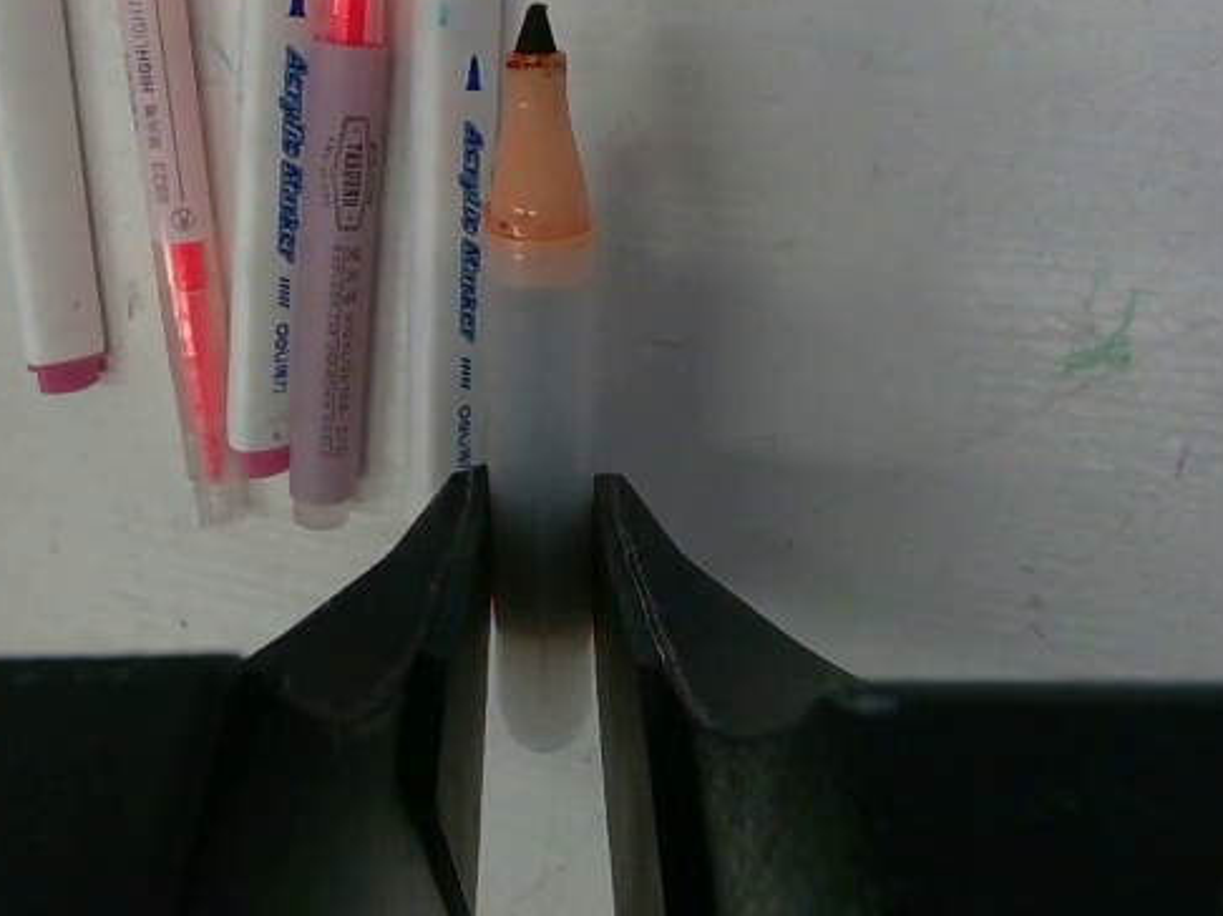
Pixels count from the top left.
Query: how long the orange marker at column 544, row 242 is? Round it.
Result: A ruler laid along the orange marker at column 544, row 242 would read about 10 centimetres.
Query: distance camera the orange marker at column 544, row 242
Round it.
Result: Relative to the camera, the orange marker at column 544, row 242 sits at a depth of 12 centimetres.
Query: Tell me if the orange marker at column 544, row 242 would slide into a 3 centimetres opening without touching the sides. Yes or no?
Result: yes
